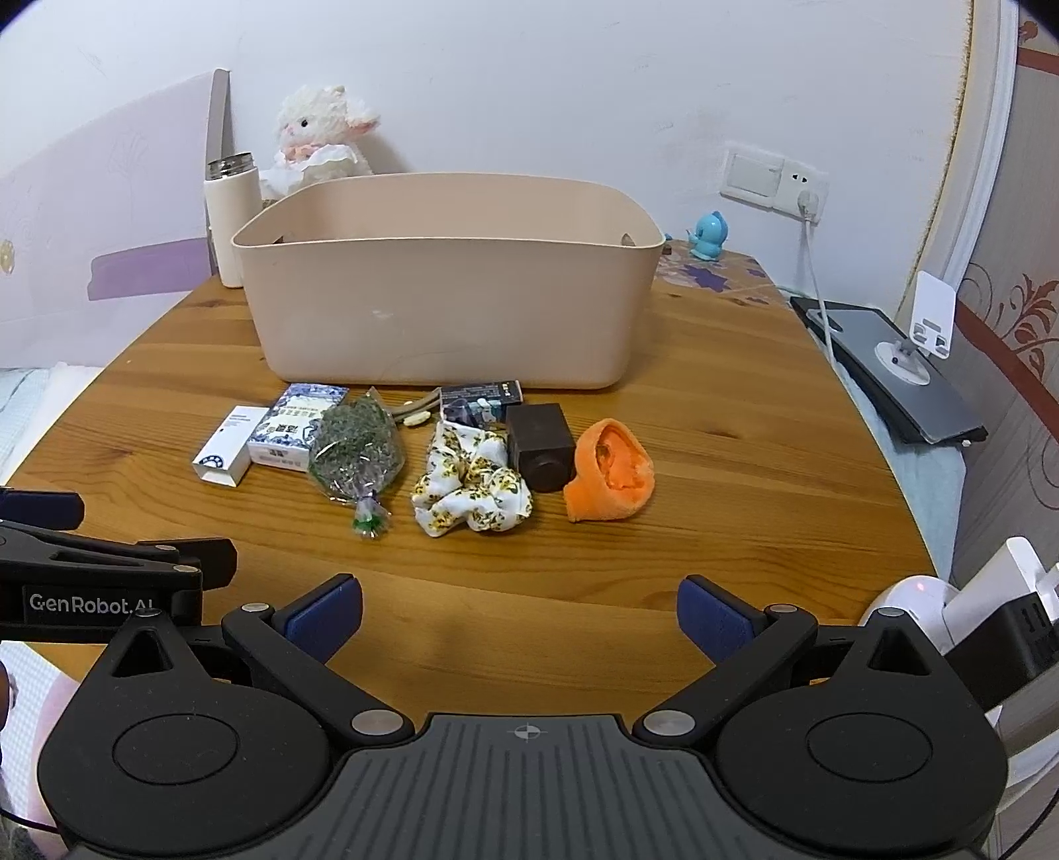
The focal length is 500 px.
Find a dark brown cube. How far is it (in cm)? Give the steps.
Location: (538, 431)
Opposite edges: (538, 403), (545, 492)
Apparent span = sqrt((545 - 538)^2 + (492 - 403)^2) = 89 px
Actual span ≈ 5.3 cm
Distance from the camera = focal length * actual span / apparent span = 500 * 5.3 / 89 = 29.8 cm
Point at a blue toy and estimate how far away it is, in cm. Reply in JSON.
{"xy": [711, 231], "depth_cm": 59.3}
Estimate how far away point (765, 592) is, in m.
0.247
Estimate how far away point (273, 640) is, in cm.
7.4
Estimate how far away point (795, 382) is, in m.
0.412
